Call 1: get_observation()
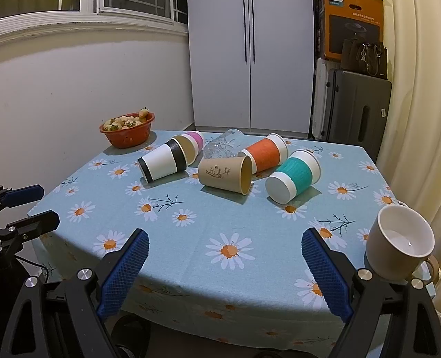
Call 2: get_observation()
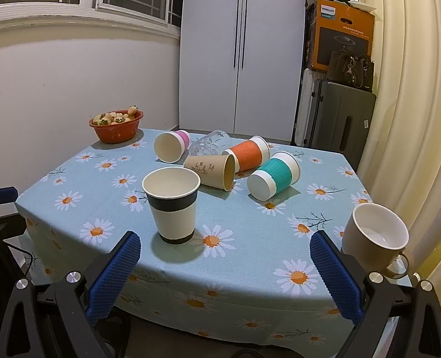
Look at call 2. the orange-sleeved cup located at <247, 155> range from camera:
448 millimeters
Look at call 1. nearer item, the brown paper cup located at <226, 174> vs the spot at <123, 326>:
the brown paper cup located at <226, 174>
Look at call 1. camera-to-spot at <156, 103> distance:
1303 millimeters
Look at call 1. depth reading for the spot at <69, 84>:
627 millimeters
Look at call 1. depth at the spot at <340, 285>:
67 millimeters
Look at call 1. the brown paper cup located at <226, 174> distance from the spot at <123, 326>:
542 millimeters
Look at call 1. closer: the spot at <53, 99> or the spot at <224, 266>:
the spot at <224, 266>
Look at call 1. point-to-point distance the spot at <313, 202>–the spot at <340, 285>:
313 millimeters
